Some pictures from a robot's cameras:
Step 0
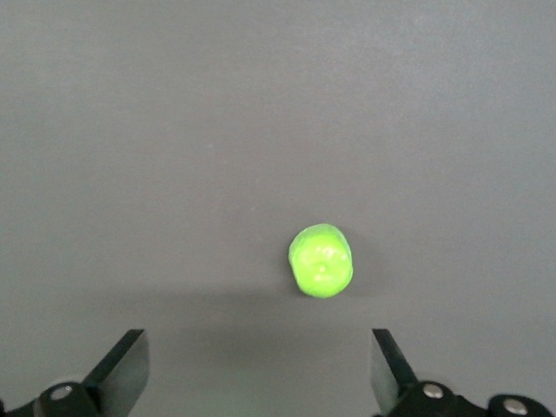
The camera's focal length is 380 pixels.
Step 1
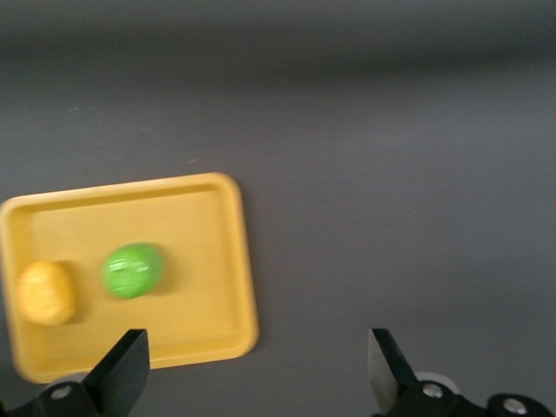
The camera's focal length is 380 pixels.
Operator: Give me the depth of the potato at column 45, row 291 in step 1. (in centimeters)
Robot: about 48.4 centimetres
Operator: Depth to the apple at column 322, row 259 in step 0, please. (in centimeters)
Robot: about 36.3 centimetres
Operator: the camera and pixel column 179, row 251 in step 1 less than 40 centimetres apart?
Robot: no
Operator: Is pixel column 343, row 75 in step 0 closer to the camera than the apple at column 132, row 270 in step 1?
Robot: yes
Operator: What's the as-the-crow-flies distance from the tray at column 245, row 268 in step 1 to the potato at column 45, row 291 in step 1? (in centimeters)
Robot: about 26.5 centimetres
